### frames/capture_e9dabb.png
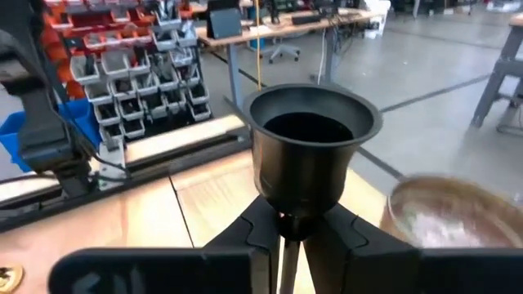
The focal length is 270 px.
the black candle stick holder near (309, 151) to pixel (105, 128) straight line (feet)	7.9
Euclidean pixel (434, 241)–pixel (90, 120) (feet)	7.9
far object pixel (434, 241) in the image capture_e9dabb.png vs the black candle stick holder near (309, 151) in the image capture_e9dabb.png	pixel (434, 241) in the image capture_e9dabb.png
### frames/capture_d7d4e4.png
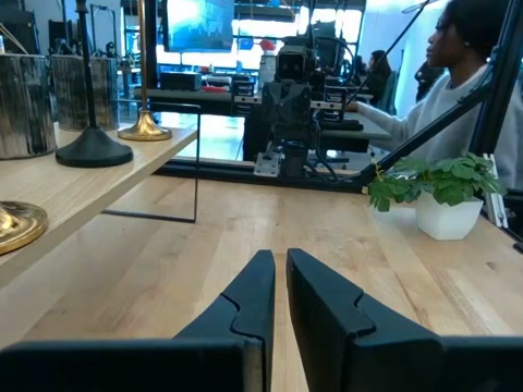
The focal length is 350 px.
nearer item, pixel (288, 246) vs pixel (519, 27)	pixel (288, 246)
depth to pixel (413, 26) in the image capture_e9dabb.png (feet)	17.2
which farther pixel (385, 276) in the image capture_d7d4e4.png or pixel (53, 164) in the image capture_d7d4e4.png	pixel (385, 276) in the image capture_d7d4e4.png
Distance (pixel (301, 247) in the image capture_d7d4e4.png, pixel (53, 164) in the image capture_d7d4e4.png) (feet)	1.1
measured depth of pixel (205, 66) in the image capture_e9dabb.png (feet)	13.7
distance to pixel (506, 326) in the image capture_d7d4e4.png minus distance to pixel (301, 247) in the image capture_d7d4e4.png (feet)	-0.4
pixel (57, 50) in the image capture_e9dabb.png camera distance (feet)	6.8
